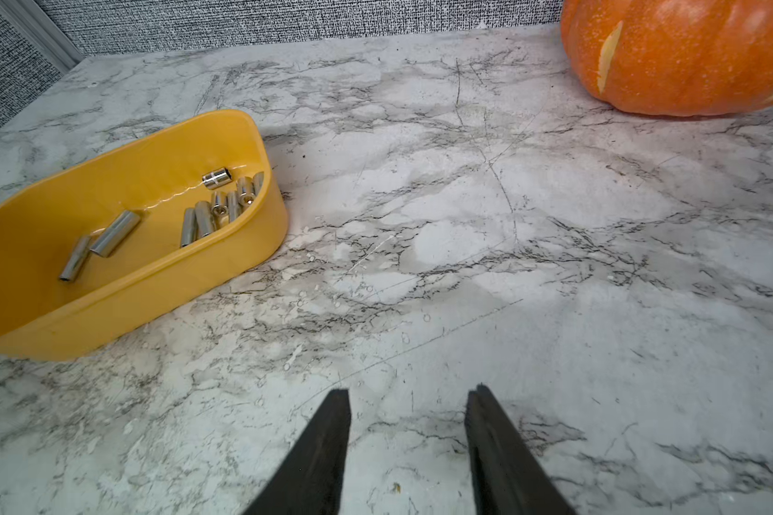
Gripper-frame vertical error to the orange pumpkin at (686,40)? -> 105 millimetres up
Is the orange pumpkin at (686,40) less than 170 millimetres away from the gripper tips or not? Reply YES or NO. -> NO
